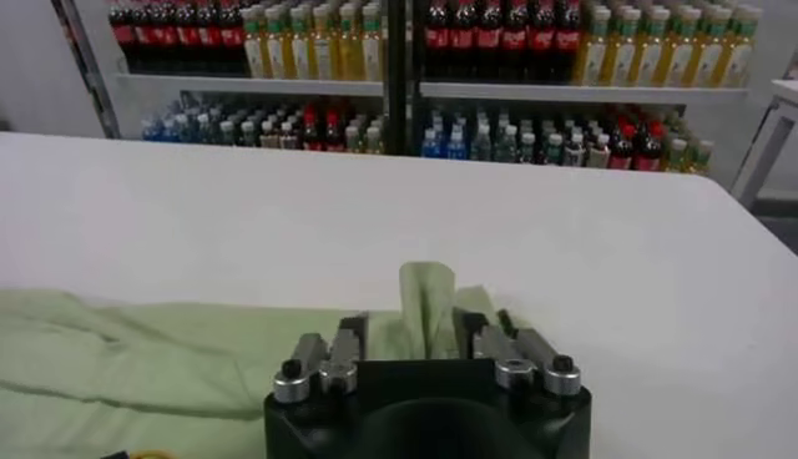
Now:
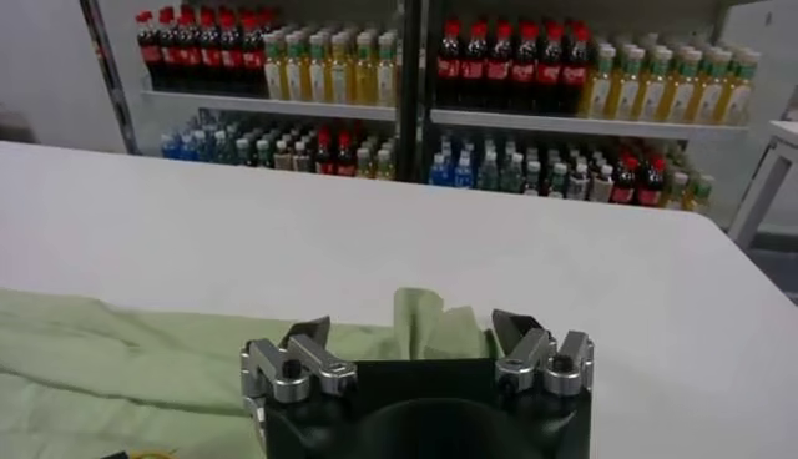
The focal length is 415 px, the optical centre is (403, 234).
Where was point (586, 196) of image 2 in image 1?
[583, 166]
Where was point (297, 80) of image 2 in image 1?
[279, 57]
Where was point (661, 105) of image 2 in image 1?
[658, 68]
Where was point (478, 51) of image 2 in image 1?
[467, 19]
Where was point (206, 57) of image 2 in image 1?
[182, 36]
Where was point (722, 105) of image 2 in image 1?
[722, 66]
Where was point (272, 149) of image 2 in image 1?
[258, 130]
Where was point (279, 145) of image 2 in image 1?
[265, 126]
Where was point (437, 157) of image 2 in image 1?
[428, 133]
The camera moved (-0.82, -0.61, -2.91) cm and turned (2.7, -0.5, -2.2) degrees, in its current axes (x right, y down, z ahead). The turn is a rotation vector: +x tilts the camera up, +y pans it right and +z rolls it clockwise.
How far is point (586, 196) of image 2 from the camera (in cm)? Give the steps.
Same point in image 1: (583, 166)
Lens distortion: small
Without the rotation = (583, 166) rotated by (-2.7, 0.5, 2.2) degrees = (588, 193)
Parallax in y = 193 − 196 = -3 px, too small to triangulate
Estimated depth ≈ 129.7 cm
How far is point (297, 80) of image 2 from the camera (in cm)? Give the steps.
Same point in image 1: (279, 57)
Lens distortion: small
Without the rotation = (279, 57) rotated by (-2.7, 0.5, 2.2) degrees = (292, 76)
Parallax in x = 292 − 297 = -5 px, too small to triangulate
Estimated depth ≈ 129.5 cm
